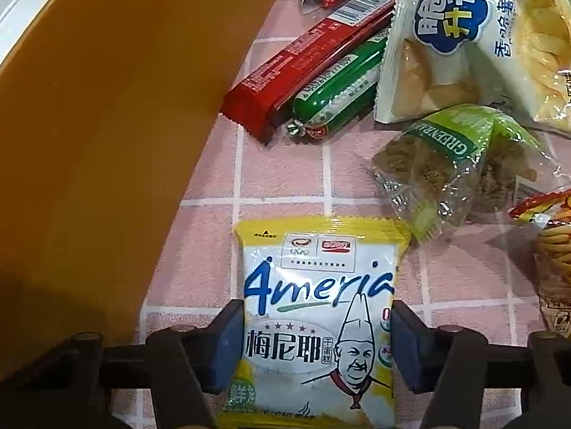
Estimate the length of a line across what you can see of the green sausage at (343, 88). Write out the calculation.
True size ≈ 2.5 cm
Edge pixels: (328, 70), (363, 113)
Apparent size = √((363 - 328)² + (113 - 70)²) = 55 px
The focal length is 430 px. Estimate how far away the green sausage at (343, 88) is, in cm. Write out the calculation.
Distance = focal length · true size / apparent size = 430 · 2.5 / 55 = 19.5 cm
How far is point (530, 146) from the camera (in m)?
0.146
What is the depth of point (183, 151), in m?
0.172
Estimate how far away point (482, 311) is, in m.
0.168
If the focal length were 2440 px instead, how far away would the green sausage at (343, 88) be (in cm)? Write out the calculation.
Distance = focal length · true size / apparent size = 2440 · 2.5 / 55 = 110.9 cm
